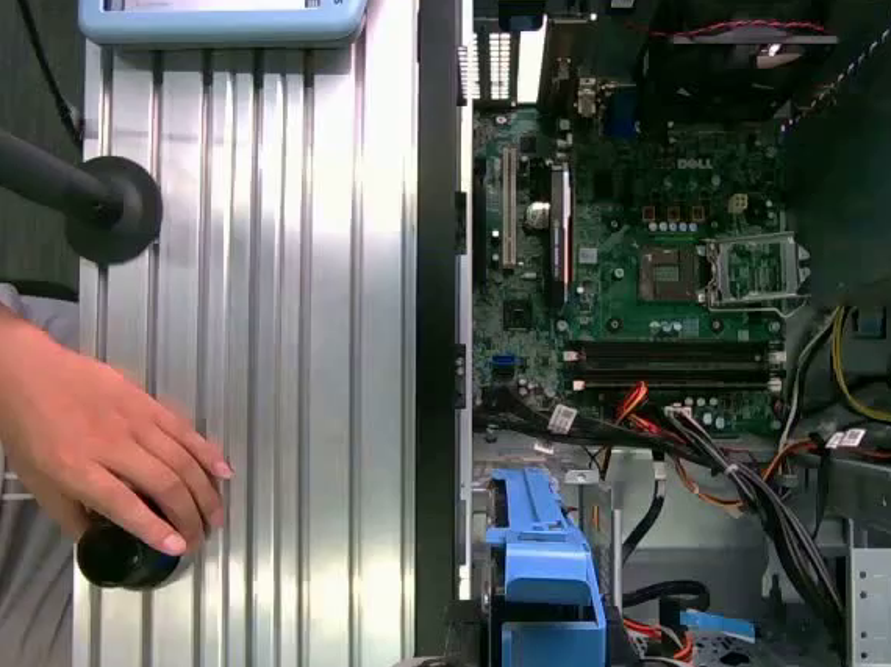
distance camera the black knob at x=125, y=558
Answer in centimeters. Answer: Approx. 41.8 centimeters
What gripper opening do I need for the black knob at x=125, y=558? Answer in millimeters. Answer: Approx. 34 millimeters
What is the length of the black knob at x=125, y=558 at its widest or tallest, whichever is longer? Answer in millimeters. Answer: Approx. 63 millimeters
